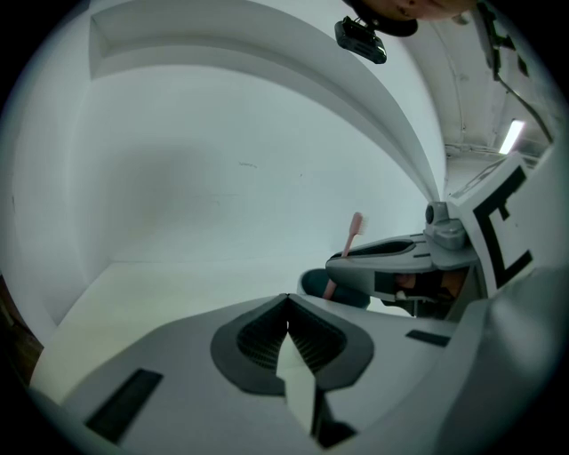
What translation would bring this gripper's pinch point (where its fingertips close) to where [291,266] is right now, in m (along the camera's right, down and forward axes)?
(0.016, 0.075, 0.315)

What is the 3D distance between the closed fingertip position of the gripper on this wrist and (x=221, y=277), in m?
0.27

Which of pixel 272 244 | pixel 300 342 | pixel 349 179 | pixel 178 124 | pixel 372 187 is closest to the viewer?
pixel 300 342

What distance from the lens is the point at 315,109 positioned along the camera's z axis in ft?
1.18

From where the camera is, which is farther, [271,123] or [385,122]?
[385,122]

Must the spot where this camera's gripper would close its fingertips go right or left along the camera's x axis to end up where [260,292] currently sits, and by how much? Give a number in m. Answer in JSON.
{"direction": "left", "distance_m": 0.061}

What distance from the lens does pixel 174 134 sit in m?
0.23

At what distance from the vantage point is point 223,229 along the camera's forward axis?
359 millimetres

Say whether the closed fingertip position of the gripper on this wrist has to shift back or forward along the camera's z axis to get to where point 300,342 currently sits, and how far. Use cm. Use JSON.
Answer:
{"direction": "back", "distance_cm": 2.8}

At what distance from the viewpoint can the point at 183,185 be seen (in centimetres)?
27.9

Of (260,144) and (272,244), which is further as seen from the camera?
(272,244)

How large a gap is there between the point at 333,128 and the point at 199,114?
43.6 centimetres

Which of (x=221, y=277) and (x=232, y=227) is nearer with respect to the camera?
(x=221, y=277)

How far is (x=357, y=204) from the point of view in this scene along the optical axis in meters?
0.59

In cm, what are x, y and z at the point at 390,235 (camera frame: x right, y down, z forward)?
(84.9, 7.3, 90.1)

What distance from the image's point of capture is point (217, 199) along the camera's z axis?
329mm

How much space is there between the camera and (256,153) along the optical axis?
337mm

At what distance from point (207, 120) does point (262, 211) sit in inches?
11.48

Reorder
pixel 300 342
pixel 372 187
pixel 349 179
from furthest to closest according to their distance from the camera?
1. pixel 372 187
2. pixel 349 179
3. pixel 300 342

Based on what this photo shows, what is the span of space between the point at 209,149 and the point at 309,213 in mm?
371

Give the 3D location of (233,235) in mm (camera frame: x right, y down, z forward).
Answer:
(-148, 27, 378)

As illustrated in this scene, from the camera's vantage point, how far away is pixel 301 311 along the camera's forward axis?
0.08 meters

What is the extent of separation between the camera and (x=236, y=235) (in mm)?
382

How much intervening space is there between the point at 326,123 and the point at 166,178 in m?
0.52

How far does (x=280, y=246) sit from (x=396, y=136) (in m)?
0.93

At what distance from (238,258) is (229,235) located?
8.3 cm

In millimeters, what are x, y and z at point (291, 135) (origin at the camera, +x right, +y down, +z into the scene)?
(22, -277, 361)
